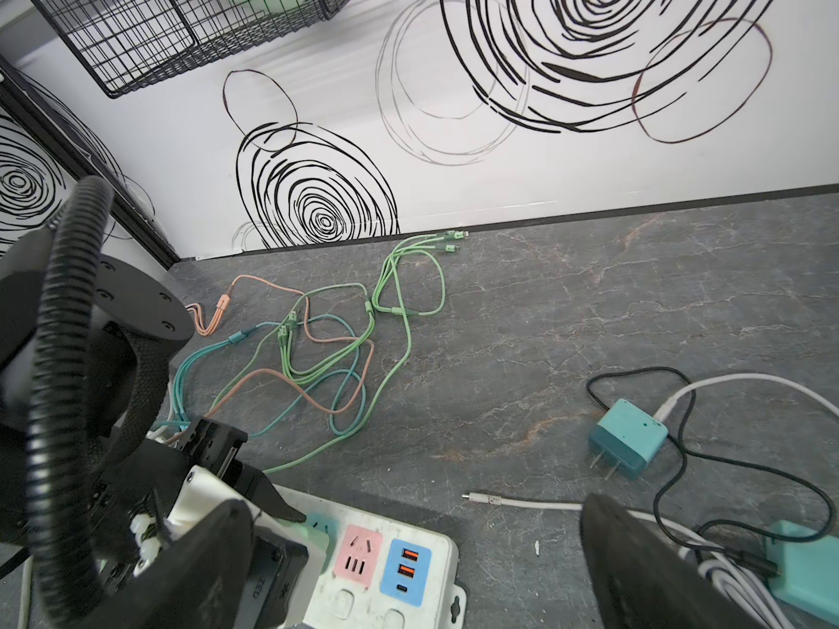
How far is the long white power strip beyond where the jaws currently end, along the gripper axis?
about 8.9 cm
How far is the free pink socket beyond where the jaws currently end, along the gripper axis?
about 11.5 cm
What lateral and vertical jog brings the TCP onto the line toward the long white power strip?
1.9 cm to the left and 20.1 cm down
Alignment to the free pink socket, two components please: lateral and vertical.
4.1 cm to the left and 19.8 cm down
